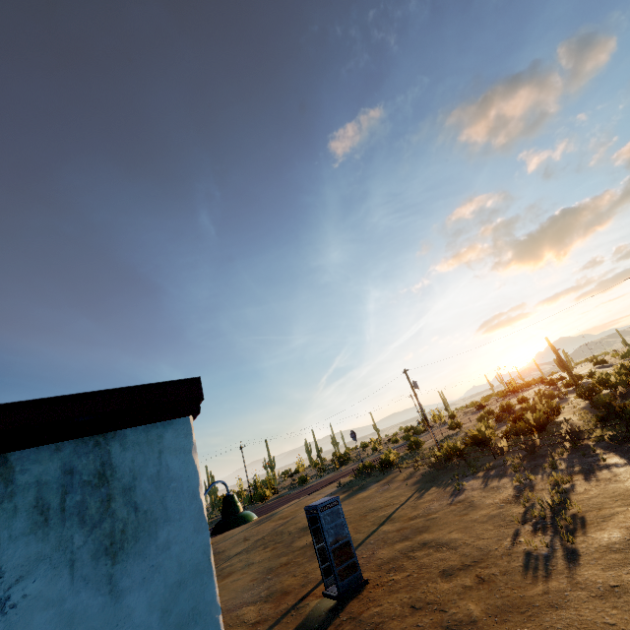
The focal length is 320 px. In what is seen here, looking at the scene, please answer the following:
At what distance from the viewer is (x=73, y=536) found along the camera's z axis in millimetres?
1729

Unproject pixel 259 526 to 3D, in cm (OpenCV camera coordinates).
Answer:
(-473, 1794, 2677)

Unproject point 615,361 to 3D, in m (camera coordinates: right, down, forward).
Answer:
(73.21, 11.38, 76.69)

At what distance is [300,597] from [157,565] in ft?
42.1

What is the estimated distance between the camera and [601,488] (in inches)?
454

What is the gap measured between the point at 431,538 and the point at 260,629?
6.87 m

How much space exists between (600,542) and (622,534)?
2.04 feet

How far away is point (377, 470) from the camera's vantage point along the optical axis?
34688mm

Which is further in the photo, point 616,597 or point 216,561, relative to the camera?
point 216,561

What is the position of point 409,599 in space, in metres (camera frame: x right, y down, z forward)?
(2.60, 7.87, 8.70)

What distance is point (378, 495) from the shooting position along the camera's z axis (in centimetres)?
2305

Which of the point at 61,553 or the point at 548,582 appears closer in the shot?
the point at 61,553

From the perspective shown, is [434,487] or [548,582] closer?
[548,582]

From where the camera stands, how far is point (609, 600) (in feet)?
20.6

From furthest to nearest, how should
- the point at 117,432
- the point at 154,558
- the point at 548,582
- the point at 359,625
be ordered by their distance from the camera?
the point at 359,625
the point at 548,582
the point at 117,432
the point at 154,558

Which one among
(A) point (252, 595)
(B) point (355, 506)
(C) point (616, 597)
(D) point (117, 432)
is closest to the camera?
(D) point (117, 432)

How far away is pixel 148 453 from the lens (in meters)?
2.08

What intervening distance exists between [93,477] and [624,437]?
22.2 m

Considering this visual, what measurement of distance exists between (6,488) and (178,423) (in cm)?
90

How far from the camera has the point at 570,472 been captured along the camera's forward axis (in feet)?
47.2

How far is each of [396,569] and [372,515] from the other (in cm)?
822

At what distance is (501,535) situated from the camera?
10.7 meters

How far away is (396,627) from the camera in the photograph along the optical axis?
7.74 metres
